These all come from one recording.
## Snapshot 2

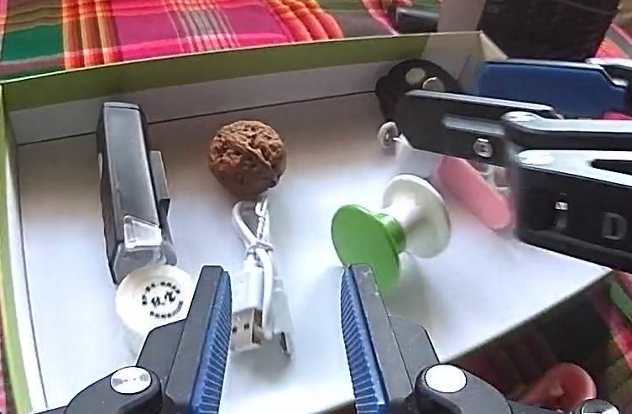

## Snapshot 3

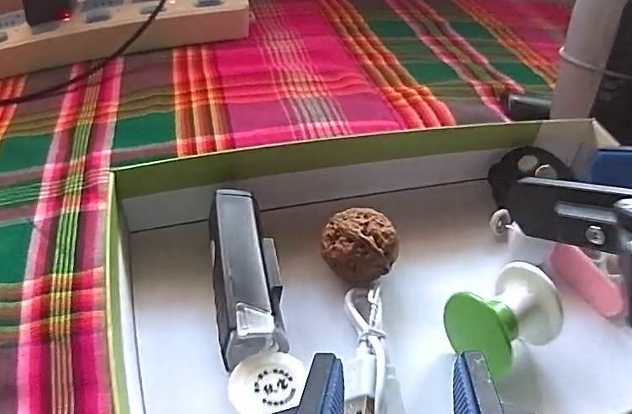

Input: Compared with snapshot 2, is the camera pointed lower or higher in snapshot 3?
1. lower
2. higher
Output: 2.
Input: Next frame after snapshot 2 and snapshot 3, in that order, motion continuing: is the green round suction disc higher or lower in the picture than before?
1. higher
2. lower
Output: 2.
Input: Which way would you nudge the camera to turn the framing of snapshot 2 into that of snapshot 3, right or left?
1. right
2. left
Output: 2.
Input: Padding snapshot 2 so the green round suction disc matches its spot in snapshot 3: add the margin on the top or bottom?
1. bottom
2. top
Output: 2.
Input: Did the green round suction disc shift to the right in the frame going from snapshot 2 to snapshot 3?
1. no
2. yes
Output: 2.
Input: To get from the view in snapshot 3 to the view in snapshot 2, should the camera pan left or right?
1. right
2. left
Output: 1.
